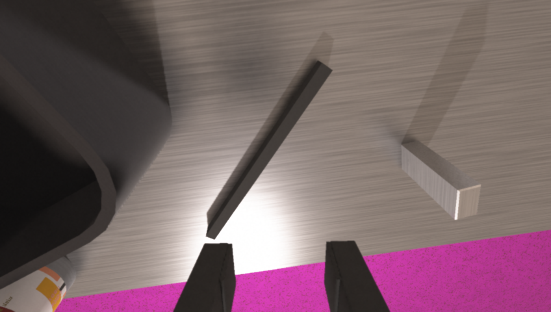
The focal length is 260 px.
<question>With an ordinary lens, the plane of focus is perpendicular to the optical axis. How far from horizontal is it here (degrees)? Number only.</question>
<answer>27</answer>
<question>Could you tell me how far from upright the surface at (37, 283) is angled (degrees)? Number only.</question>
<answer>0</answer>
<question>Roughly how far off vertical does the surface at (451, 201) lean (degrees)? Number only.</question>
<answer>0</answer>
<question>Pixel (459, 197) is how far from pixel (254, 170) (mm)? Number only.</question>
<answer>132</answer>
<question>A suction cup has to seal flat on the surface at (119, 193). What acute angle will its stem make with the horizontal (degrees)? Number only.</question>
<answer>0</answer>
